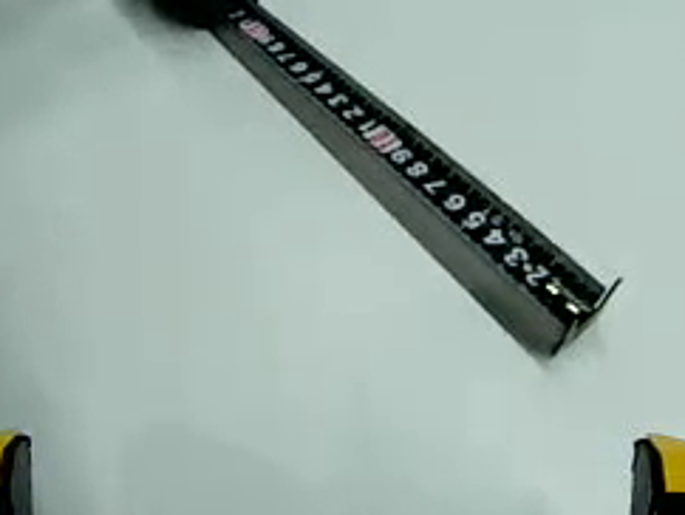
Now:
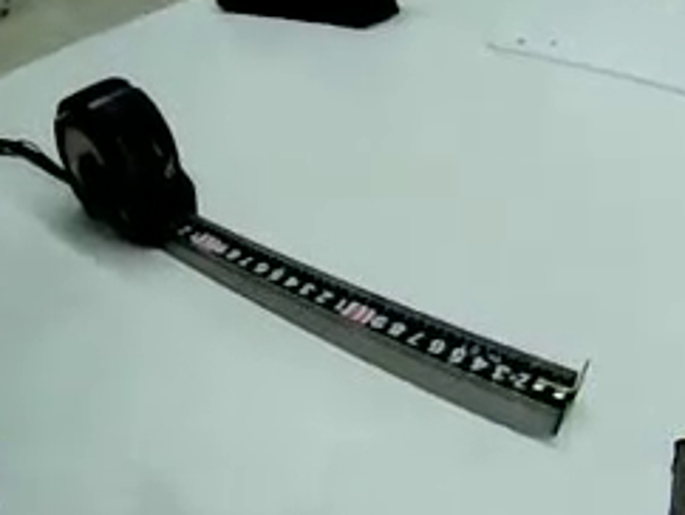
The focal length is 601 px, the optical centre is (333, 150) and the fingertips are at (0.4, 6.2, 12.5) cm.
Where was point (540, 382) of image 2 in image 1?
[557, 285]
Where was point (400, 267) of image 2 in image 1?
[454, 104]
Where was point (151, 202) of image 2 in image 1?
out of view
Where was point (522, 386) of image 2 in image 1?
[534, 282]
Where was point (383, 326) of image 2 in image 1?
[404, 162]
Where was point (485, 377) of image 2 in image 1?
[496, 258]
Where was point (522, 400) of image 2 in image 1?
[528, 299]
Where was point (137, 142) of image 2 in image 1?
out of view
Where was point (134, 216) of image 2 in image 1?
out of view
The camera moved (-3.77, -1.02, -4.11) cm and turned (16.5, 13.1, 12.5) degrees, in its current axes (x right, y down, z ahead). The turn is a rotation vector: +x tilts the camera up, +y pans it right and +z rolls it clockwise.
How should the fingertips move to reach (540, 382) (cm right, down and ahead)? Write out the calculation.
Match in image 1: (557, 285)
Lens distortion: too large to triangulate
Depth by eye ≈ 21.0 cm
Right of the camera ≈ 8.0 cm
Down from the camera ≈ 9.0 cm
From the fingertips = (right, down, depth) - fingertips = (8.0, 9.0, 21.0) - (0.4, 6.2, 12.5) = (7.6, 2.8, 8.5) cm
Between the fingers? no
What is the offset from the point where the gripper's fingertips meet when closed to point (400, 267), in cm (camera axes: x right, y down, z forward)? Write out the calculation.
Match in image 1: (454, 104)
Lens distortion: small
With the camera's turn undone = (454, 104) rotated by (-16.5, -13.1, -12.5) degrees = (322, 267)
Parallax in x = 322 - 400 = -78 px
Pixels from centre = 322 - 333 = -11 px
Depth = (focal length · move right - pixels from centre · move ahead) / parallax = (601 · (-3.77) - (-11) · (-4.11)) / (-78) = (-2265.77 - 45.21) / (-78) = -2310.98 / (-78) = 29.6 cm
Right of the camera = (x - centre x) · depth / focal length = (400 - 333) · 29.6 / 601 = 3.3 cm
Down from the camera = (y - centre y) · depth / focal length = (267 - 150) · 29.6 / 601 = 5.8 cm
From the fingertips = (right, down, depth) - fingertips = (3.3, 5.8, 29.6) - (0.4, 6.2, 12.5) = (2.9, -0.4, 17.1) cm
Between the fingers? no
